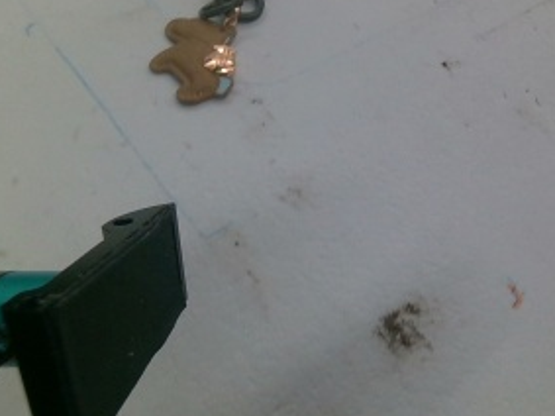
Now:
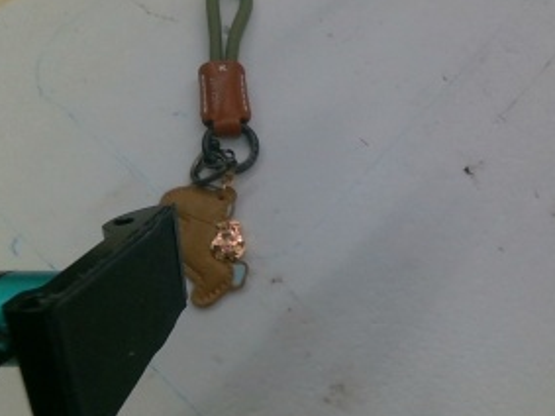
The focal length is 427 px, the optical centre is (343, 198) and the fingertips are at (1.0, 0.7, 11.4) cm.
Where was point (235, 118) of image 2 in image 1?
out of view
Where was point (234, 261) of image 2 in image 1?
[222, 75]
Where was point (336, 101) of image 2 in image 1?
out of view
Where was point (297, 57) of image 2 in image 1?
out of view
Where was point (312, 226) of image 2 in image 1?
[298, 71]
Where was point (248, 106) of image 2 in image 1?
out of view
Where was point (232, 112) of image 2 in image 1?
out of view
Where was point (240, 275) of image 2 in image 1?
[224, 86]
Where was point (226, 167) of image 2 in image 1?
[230, 9]
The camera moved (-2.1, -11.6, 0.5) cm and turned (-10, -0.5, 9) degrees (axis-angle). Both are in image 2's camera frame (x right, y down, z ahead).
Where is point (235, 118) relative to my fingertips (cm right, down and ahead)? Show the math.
Match in image 1: out of view, so can't triangulate
Estimated depth ≈ 21.0 cm
Right of the camera = (x - centre x) * depth / focal length = (235 - 343) * 21.0 / 427 = -5.3 cm
Down from the camera = (y - centre y) * depth / focal length = (118 - 198) * 21.0 / 427 = -3.9 cm
Offset = (right, down, depth) - fingertips = (-5.3, -3.9, 21.0) - (1.0, 0.7, 11.4) = (-6.3, -4.6, 9.6) cm
Between the fingers? no
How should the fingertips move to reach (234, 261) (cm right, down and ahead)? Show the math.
Match in image 1: (222, 75)
Lens distortion: small
Without the rotation = (222, 75) rotated by (10, 0.5, -9) degrees = (193, 12)
Shift in y = 12 - 261 = -249 px
Pixels from centre = 12 - 198 = -186 px
Depth = (focal length * move down - pixels from centre * move ahead) / shift = (427 * (-11.6) - (-186) * 0.5) / (-249) = (-4953.2 - (-93)) / (-249) = -4860.2 / (-249) = 19.5 cm
Right of the camera = (x - centre x) * depth / focal length = (234 - 343) * 19.5 / 427 = -5.0 cm
Down from the camera = (y - centre y) * depth / focal length = (261 - 198) * 19.5 / 427 = 2.9 cm
Offset = (right, down, depth) - fingertips = (-5.0, 2.9, 19.5) - (1.0, 0.7, 11.4) = (-6.0, 2.2, 8.1) cm
Between the fingers? no
